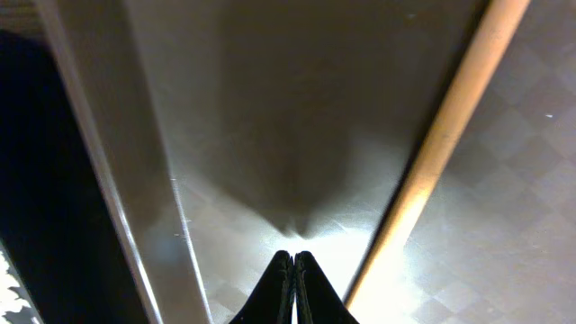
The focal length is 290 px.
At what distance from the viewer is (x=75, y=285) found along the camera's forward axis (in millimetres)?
119

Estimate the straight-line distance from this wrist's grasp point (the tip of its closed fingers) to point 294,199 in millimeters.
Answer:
22

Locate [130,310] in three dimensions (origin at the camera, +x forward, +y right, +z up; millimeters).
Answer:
(128, -71, -65)

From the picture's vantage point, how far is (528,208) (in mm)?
94

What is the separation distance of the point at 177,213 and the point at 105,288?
0.054 m

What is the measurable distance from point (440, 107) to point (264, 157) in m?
0.056

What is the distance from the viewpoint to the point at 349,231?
0.339ft

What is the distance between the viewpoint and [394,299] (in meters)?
0.112

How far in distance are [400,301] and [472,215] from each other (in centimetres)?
4.3

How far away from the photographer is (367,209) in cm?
9.9

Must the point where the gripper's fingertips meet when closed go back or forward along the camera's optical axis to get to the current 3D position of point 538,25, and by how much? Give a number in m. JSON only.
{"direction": "back", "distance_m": 0.019}

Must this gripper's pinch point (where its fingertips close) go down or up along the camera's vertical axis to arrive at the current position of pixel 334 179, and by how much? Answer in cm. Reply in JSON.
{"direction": "up", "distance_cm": 2.8}

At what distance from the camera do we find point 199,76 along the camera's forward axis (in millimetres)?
89

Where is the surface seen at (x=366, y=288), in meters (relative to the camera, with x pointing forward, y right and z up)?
(0.111, 0.029, -0.048)

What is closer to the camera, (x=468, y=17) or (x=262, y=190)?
(x=468, y=17)

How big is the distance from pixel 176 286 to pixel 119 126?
6.5cm

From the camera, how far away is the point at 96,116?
0.296 feet

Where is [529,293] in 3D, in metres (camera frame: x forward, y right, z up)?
(0.105, 0.087, -0.048)

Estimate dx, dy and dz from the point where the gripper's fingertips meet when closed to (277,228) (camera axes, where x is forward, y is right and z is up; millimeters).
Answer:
(10, -4, 10)

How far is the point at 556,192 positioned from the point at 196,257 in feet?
0.413

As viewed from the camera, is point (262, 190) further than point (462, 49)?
Yes

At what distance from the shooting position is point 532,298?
106 mm

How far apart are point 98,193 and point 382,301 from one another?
115mm

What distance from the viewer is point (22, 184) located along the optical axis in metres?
0.103
